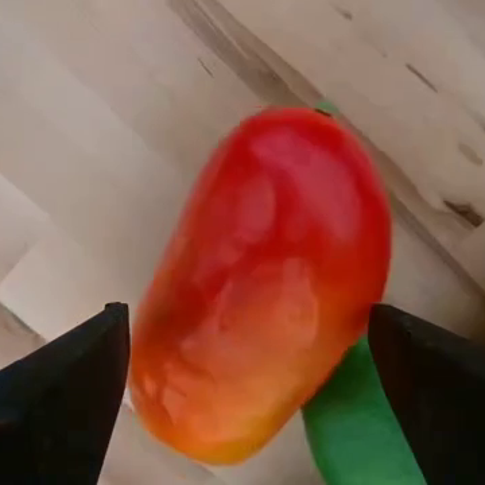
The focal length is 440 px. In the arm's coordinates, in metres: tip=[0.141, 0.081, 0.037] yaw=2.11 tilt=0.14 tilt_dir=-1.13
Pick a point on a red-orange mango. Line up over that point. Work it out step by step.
Red-orange mango: at (257, 282)
Spot straight below the gripper: (258, 318)
Error right in the picture ≈ 0.000 m
Error up in the picture ≈ 0.013 m
Picture right, in the arm's axes = (cos(yaw), sin(yaw)) = (cos(2.11), sin(2.11)) = (-0.513, 0.858)
Picture up, in the arm's axes = (-sin(yaw), cos(yaw)) = (-0.858, -0.513)
Move = error right * picture right + error up * picture up = 0.000 * (-0.513, 0.858) + 0.013 * (-0.858, -0.513) = (-0.011, -0.007) m
Target = tip + move = (0.141, 0.081) + (-0.011, -0.007) = (0.130, 0.074) m
Length of the move = sqrt((-0.011)^2 + (-0.007)^2) = 0.013 m
Lined up before the move (within 0.02 m)? 0.013 < 0.02, so yes
